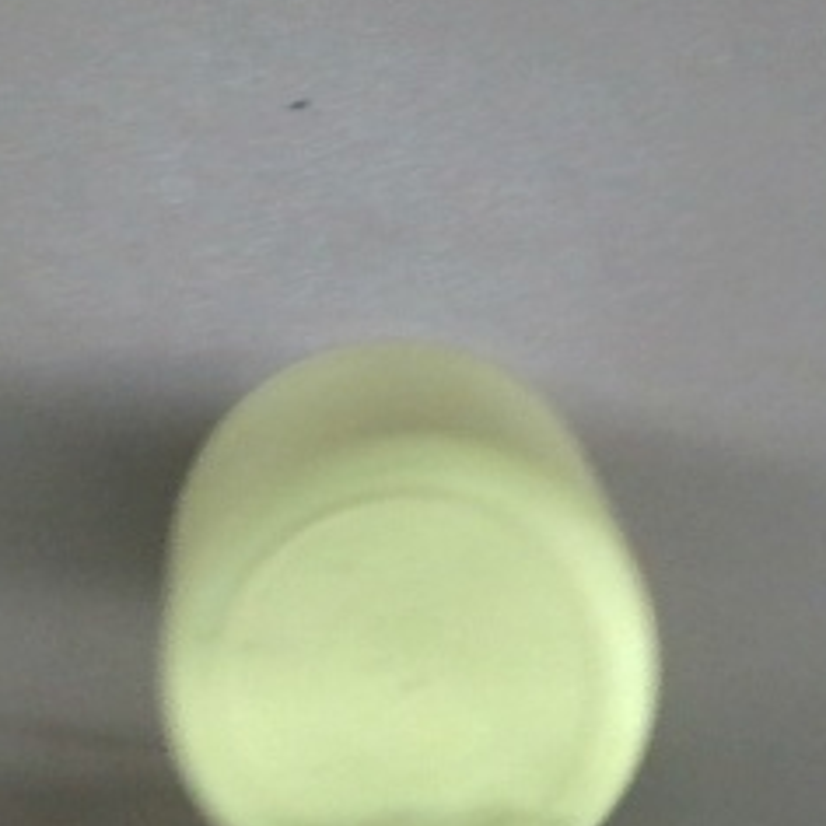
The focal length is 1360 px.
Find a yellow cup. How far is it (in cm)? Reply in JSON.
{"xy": [411, 621], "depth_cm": 15.3}
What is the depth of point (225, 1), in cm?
23.2
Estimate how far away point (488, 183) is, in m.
0.23
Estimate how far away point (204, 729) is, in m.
0.15
